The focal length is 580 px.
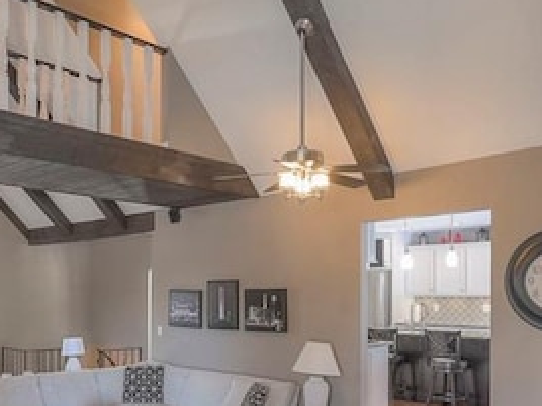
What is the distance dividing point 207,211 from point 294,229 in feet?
4.36

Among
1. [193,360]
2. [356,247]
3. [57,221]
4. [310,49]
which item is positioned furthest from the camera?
[57,221]

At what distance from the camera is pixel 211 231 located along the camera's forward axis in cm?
681

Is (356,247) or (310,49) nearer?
(310,49)

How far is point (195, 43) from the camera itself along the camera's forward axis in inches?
216

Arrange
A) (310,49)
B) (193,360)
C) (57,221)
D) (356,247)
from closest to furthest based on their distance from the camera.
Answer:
(310,49)
(356,247)
(193,360)
(57,221)

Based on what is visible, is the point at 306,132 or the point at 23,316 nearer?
the point at 306,132

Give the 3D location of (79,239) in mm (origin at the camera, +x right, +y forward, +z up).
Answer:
(-3071, 9088, -602)

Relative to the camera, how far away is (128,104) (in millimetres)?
5401

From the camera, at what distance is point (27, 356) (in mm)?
9534

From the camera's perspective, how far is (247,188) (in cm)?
627

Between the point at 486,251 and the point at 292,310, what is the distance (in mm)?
3973

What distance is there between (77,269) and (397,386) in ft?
20.2

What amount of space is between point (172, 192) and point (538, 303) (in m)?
3.53

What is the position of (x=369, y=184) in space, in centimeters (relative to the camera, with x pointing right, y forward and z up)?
(84, 531, 13)

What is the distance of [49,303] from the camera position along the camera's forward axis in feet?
33.4

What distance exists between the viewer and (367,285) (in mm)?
5515

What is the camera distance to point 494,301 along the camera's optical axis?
4.65m

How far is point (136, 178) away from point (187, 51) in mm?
1320

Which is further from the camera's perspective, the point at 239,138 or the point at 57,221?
the point at 57,221

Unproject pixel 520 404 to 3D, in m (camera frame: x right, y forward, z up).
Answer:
(1.89, 4.42, -1.55)

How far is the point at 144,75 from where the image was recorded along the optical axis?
5.53 meters

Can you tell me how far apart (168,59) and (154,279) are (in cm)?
282
